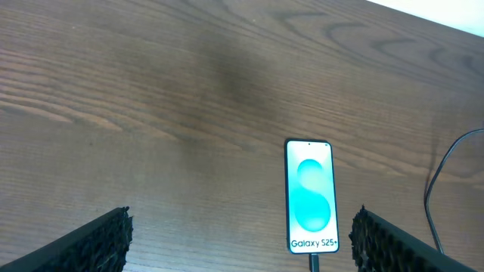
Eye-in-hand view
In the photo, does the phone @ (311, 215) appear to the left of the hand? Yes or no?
no
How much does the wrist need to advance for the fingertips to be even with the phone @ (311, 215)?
Around 0.190m to go.
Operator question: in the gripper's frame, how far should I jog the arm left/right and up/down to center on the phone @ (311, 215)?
Shift 0.096m right and 0.180m down.
